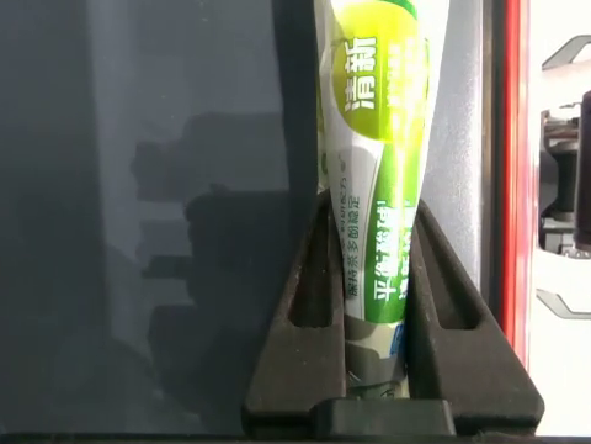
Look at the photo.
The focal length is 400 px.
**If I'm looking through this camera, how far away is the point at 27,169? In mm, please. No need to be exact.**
165

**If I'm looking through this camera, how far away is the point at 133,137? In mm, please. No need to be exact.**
157

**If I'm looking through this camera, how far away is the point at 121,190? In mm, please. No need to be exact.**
160

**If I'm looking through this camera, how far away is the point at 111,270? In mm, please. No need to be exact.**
165

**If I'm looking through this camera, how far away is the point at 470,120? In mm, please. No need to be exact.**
134

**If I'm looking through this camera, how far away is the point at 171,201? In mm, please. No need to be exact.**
158

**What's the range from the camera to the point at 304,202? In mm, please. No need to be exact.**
152

